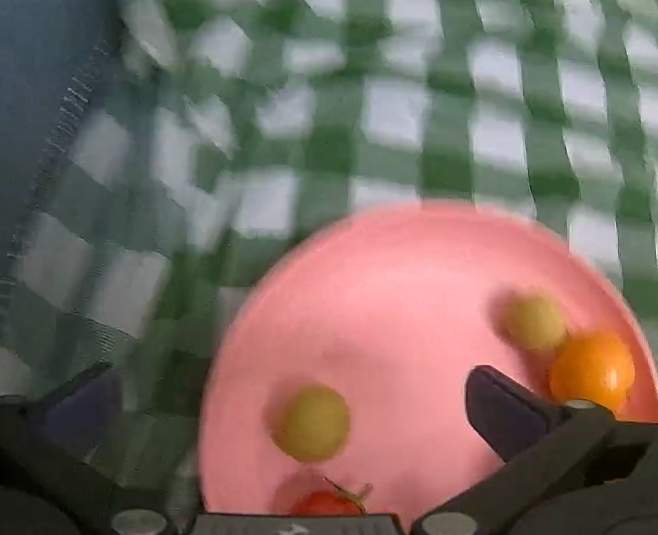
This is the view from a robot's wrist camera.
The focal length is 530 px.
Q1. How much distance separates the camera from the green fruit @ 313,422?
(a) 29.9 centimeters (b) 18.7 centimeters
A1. b

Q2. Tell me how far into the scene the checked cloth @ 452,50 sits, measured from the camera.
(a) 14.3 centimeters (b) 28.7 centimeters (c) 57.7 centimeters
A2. b

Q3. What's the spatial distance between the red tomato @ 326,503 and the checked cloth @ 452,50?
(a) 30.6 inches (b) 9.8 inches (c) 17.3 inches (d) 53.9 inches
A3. b

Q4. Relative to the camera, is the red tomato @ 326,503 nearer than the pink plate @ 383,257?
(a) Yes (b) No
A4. a

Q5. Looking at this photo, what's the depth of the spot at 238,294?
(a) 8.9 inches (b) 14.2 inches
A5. a

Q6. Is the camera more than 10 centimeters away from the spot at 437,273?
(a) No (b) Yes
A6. b

